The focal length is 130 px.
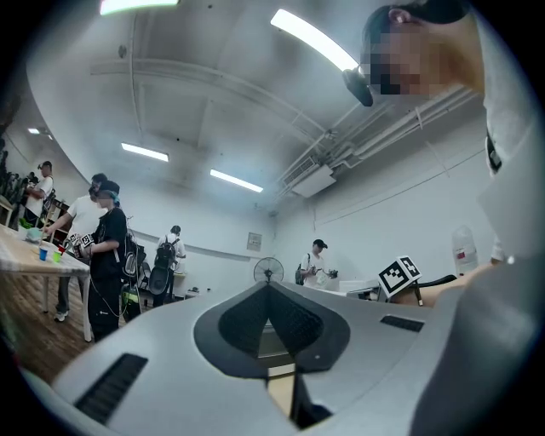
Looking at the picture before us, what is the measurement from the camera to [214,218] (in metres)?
3.736

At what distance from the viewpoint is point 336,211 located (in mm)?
2560

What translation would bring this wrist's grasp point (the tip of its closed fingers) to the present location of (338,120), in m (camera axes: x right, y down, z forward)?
(0.950, -1.435, 1.327)

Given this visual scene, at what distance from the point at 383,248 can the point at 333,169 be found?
1.750 metres

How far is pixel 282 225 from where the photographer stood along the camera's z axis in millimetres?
4342

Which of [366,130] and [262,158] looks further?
[262,158]

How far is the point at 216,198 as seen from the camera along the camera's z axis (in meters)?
3.922

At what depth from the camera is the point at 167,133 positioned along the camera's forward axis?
6.831 ft

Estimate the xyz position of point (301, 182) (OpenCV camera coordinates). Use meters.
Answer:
(0.656, -0.766, 2.702)

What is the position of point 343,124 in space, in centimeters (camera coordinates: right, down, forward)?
(136.0, -174.3, 190.0)

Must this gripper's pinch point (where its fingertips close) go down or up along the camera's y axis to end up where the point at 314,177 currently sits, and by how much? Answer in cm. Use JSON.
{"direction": "up", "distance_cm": 87.8}

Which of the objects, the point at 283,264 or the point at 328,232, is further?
the point at 283,264

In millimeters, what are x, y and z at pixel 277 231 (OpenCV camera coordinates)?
(221, 482, 4513)

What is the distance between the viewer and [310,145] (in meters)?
2.288

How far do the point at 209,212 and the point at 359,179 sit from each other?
4004 mm

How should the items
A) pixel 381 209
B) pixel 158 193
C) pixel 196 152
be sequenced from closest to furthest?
pixel 381 209 → pixel 196 152 → pixel 158 193

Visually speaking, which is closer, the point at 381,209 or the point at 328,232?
the point at 381,209

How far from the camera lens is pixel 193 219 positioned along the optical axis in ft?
11.231

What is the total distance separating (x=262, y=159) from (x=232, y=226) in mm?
2242

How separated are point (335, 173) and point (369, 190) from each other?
78.0cm

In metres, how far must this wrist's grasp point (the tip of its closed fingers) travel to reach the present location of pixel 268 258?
3.383

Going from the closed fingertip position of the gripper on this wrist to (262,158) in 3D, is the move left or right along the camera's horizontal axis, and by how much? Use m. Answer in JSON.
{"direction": "left", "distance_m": 0.202}

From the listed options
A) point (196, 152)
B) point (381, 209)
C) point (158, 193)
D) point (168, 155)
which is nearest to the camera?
point (381, 209)

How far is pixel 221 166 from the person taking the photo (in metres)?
3.093

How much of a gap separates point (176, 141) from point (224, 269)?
3606mm

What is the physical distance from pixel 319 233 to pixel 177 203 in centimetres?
395.2

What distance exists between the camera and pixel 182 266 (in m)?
2.742
